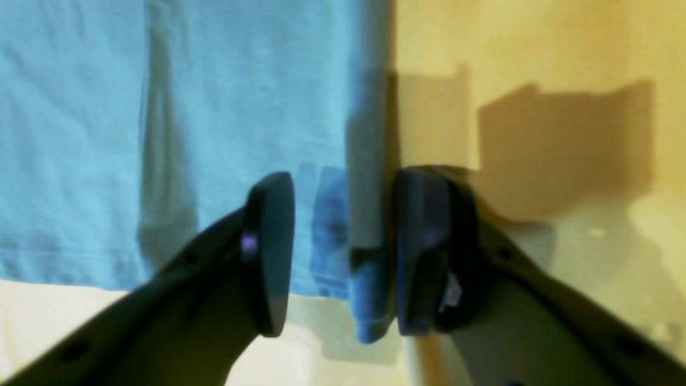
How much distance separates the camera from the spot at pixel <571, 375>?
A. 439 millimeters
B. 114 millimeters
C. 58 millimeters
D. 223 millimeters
C
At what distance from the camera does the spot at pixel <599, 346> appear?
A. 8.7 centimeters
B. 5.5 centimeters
B
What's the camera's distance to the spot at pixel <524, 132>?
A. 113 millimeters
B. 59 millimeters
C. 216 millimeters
A
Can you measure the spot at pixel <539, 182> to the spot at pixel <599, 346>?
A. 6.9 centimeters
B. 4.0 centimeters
A
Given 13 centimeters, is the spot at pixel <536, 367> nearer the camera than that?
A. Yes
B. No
A
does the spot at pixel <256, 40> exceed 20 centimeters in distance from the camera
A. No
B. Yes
A
